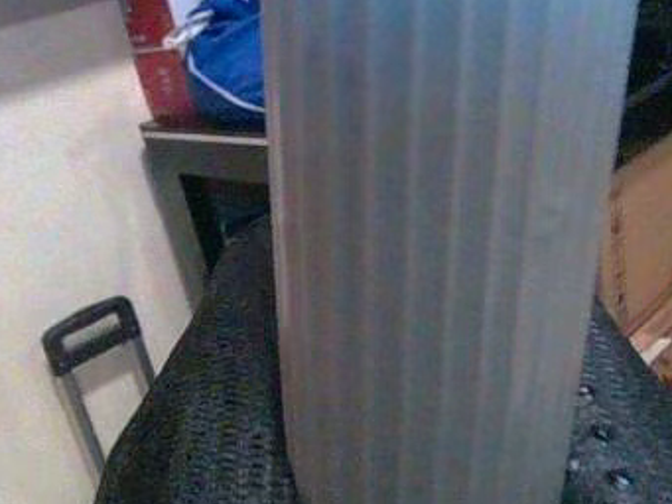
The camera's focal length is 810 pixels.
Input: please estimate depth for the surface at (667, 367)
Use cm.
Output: 77.9 cm
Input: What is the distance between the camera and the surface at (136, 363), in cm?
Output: 131.2 cm
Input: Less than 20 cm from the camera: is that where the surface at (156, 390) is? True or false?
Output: True
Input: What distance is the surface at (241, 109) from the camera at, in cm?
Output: 101.2 cm
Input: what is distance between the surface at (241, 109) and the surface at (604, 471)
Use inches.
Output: 38.6 in
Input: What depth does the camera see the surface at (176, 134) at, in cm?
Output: 113.2 cm
